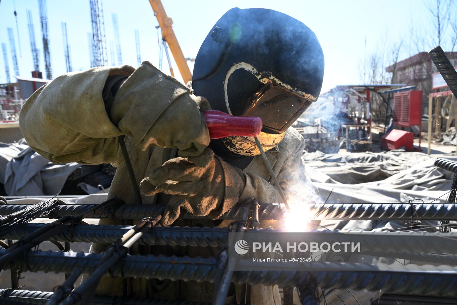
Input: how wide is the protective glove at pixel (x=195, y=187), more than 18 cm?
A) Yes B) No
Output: B
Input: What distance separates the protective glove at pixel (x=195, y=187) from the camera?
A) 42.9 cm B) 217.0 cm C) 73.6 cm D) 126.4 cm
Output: C
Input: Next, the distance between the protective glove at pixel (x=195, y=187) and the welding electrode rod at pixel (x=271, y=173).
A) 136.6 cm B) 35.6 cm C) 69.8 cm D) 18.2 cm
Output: D
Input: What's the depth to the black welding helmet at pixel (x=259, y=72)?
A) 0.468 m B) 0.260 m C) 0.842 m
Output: C
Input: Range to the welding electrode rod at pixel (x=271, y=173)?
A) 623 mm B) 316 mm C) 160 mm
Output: A
